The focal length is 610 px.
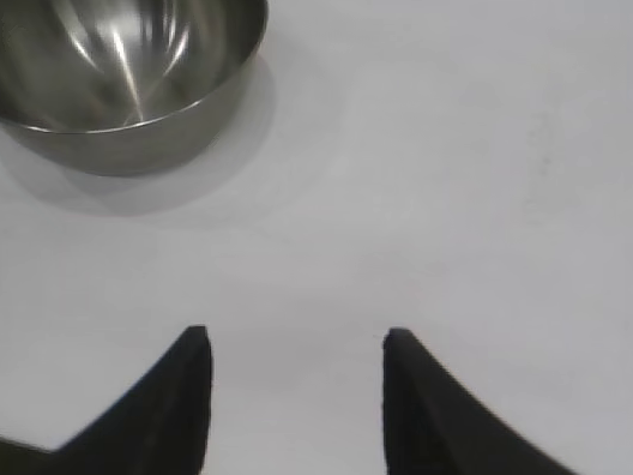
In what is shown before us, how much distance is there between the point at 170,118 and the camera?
265 millimetres

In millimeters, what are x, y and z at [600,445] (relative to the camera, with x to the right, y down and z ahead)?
(110, 81, 249)

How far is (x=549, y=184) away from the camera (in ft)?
1.050

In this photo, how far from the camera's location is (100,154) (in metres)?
0.278

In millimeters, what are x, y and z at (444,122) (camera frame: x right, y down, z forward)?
(71, -64, 344)

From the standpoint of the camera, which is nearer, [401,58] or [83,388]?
[83,388]

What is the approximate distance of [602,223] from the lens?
30.7 cm

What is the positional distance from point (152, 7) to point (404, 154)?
180 mm

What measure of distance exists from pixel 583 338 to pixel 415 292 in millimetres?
73

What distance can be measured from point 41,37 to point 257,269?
0.192 metres

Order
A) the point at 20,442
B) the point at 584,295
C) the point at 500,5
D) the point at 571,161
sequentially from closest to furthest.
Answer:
1. the point at 20,442
2. the point at 584,295
3. the point at 571,161
4. the point at 500,5

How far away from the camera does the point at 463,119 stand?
1.134 ft

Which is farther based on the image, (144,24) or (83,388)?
(144,24)

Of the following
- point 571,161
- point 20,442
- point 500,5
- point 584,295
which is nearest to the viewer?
point 20,442

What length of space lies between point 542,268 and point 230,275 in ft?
0.479

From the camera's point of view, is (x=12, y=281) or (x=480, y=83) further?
(x=480, y=83)

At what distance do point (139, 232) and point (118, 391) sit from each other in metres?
0.080

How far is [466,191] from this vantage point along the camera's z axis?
0.317m

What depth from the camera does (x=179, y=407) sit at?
93 millimetres

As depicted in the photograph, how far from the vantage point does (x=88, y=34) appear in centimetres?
36.4

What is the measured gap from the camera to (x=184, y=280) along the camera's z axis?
0.945 ft

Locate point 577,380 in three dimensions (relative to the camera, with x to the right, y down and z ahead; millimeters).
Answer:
(108, 59, 263)
